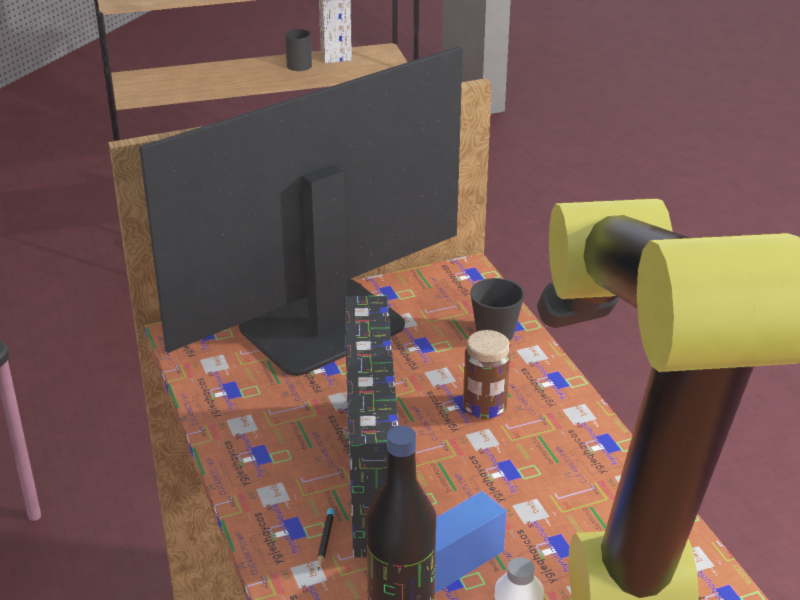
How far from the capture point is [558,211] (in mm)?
1452

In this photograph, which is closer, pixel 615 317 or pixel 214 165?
pixel 214 165

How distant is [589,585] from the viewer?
53.95 inches

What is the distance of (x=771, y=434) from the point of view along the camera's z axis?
307.5 cm

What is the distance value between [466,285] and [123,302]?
167.3 cm

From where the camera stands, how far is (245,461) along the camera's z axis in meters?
1.743

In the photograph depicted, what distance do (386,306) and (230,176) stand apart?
277 millimetres

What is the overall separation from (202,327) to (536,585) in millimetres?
658

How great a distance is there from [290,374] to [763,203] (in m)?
2.473

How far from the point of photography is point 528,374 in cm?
190.1

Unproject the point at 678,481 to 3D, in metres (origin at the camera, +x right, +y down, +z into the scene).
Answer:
(0.260, 0.169, 1.200)

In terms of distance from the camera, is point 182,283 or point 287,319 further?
point 287,319

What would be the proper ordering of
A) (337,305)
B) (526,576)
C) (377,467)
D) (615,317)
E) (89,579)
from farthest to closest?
(615,317) → (89,579) → (337,305) → (377,467) → (526,576)

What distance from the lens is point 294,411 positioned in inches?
72.05

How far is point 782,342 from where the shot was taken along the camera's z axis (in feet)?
3.379

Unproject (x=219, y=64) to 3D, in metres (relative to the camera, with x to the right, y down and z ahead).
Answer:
(-0.498, -0.650, 3.552)

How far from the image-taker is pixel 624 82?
4684 millimetres
